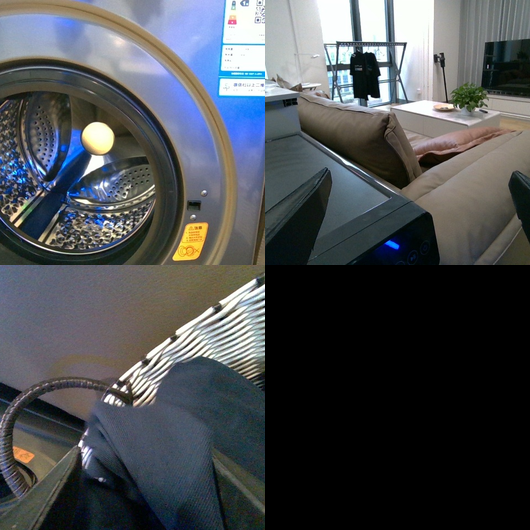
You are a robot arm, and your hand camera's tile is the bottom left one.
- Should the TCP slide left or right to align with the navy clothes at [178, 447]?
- right
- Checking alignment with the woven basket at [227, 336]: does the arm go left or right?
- right
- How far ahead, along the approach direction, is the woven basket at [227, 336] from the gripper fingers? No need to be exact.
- 14 cm
